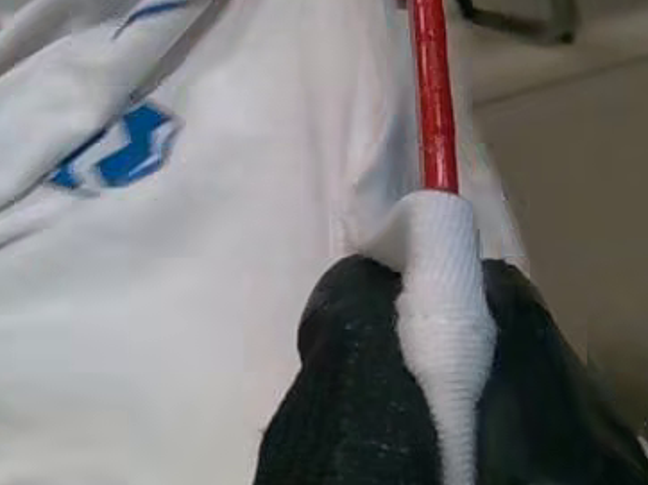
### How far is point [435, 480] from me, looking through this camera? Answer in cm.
~6.1 centimetres

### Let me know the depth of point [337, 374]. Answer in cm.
~6.6 centimetres

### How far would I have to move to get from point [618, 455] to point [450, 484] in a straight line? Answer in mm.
~15 millimetres

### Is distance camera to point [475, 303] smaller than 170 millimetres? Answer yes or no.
Yes

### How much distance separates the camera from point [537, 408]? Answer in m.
~0.062 metres

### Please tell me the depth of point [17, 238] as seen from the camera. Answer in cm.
~19.3 centimetres

